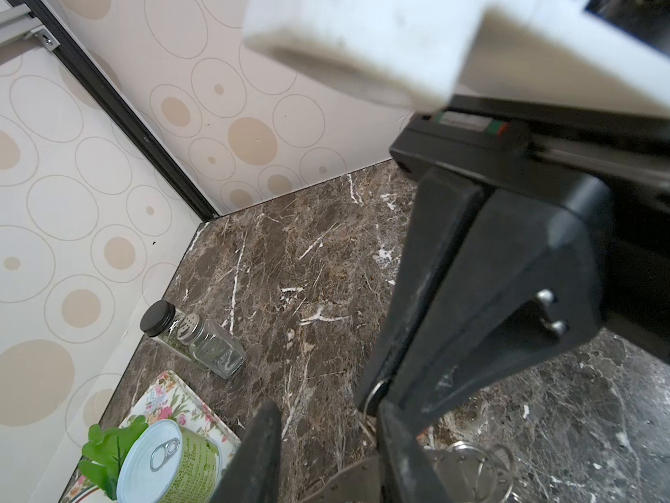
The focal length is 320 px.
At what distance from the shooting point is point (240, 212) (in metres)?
0.685

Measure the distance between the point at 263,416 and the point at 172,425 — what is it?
12.33 inches

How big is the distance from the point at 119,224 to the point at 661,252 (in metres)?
0.717

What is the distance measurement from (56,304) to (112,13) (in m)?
0.455

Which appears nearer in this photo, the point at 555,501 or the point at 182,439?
the point at 555,501

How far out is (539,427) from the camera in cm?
26.1

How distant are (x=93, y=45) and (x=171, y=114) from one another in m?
0.156

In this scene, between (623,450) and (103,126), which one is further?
(103,126)

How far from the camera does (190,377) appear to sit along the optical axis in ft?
1.481

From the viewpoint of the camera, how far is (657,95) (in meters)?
0.062

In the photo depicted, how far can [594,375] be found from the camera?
26.6 centimetres

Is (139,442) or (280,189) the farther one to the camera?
(280,189)

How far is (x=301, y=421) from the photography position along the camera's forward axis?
0.346 m

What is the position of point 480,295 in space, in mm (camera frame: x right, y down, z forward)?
(37, 10, 83)

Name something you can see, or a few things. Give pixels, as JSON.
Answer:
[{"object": "grey keyring", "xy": [339, 485]}]

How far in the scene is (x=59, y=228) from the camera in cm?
50.5

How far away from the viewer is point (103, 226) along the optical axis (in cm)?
57.0

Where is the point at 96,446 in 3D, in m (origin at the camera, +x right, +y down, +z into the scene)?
(-0.234, 0.179, 0.314)
